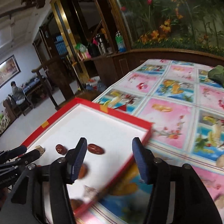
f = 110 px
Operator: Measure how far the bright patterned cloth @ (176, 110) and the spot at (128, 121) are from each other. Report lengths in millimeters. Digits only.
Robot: 126
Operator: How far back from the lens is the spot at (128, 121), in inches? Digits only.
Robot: 8.4
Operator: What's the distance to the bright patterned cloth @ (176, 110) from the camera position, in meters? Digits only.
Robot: 0.227
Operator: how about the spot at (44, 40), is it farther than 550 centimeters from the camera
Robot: no
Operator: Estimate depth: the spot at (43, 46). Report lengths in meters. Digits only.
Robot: 2.982
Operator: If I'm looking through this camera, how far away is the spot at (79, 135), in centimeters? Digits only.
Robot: 23.2
